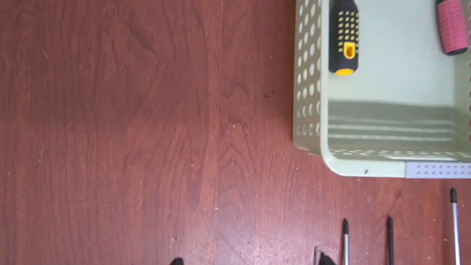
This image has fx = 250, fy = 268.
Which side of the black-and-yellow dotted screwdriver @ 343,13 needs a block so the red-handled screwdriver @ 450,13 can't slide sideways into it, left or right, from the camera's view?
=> Right
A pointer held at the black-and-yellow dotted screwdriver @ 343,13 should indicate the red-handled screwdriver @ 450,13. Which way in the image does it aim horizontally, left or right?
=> Right
